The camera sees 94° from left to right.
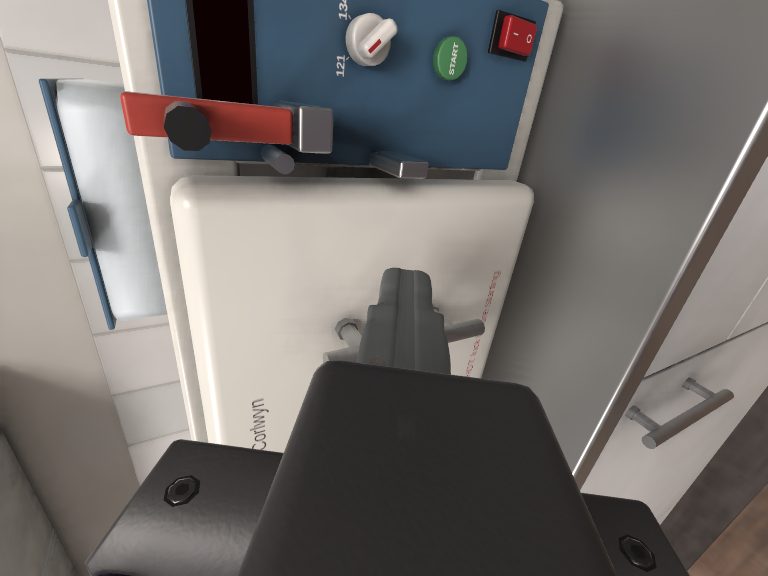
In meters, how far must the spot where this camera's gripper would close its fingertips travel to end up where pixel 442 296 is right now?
0.119

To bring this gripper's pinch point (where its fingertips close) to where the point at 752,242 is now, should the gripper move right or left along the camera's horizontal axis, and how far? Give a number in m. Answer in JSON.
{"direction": "right", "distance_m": 0.319}

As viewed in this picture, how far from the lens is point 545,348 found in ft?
1.071

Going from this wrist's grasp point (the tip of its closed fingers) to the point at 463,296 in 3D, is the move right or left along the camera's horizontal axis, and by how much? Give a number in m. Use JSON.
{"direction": "right", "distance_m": 0.055}

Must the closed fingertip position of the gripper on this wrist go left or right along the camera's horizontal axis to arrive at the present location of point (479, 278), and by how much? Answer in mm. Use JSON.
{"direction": "right", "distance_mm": 68}

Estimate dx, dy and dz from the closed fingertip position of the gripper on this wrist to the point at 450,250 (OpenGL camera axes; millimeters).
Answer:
(39, 26, -96)

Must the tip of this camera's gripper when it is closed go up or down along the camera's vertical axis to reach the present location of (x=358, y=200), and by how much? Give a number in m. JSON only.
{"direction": "up", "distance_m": 0.050}

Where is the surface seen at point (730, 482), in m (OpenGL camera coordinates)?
(0.896, -0.503, -0.930)

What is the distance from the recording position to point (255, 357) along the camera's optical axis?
0.741ft

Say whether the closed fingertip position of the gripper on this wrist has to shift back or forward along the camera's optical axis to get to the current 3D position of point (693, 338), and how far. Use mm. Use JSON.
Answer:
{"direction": "forward", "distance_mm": 198}

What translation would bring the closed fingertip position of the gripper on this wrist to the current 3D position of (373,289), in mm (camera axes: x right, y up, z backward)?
(-17, -2, -78)

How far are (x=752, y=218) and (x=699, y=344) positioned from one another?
153 mm

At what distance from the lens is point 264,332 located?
8.69 inches

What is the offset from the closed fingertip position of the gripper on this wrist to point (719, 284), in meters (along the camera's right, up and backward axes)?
(0.298, 0.002, -0.161)

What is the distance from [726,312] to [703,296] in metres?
0.095

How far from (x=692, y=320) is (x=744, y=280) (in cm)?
8.2

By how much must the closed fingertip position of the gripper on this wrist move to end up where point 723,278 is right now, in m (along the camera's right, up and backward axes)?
(0.299, 0.007, -0.159)

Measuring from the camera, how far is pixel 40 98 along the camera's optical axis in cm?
50.2

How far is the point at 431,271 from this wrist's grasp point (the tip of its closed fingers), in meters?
0.100

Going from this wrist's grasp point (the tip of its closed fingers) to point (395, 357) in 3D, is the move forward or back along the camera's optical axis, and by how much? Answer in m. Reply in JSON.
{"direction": "back", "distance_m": 0.063}
